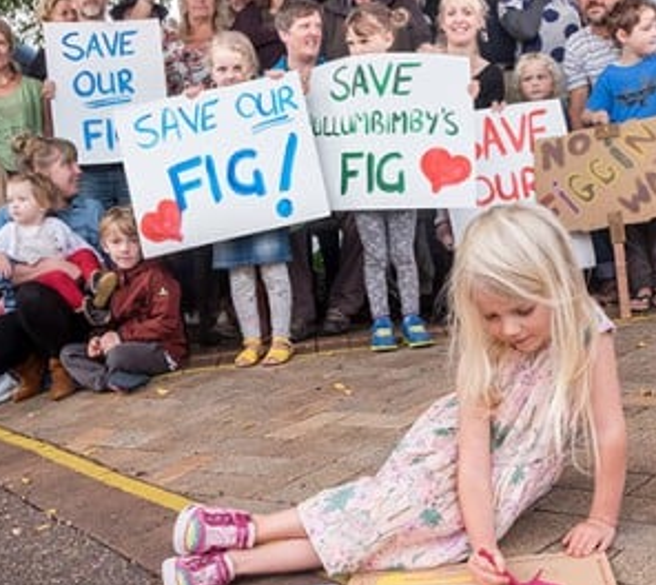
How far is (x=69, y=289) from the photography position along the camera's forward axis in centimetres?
535

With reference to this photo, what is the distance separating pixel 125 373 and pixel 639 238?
2943 mm

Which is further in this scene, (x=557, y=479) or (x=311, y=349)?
(x=311, y=349)

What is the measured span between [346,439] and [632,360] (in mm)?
1501

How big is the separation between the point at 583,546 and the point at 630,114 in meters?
3.59

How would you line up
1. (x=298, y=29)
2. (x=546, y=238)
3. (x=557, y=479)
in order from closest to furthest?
(x=546, y=238), (x=557, y=479), (x=298, y=29)

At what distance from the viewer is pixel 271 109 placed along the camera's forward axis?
210 inches

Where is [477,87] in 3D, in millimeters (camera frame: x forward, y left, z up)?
(5793, -844, 1157)

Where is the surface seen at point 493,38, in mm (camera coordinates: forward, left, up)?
(6605, -1069, 1640)

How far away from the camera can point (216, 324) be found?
649cm

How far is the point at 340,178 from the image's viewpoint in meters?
5.45

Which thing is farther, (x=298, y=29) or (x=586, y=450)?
(x=298, y=29)

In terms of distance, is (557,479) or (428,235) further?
(428,235)

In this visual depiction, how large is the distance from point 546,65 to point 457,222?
1.08 metres

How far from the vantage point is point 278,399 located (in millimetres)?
4609

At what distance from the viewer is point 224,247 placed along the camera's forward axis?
5571 millimetres

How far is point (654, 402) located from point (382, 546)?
5.35 ft

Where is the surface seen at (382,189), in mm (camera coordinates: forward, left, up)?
(5427, -284, 543)

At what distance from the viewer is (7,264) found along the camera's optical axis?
5339 mm

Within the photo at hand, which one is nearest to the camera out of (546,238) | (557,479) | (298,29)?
(546,238)

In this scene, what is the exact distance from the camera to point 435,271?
6.52 m

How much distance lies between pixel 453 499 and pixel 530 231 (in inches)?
28.3

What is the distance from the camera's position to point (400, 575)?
260 centimetres
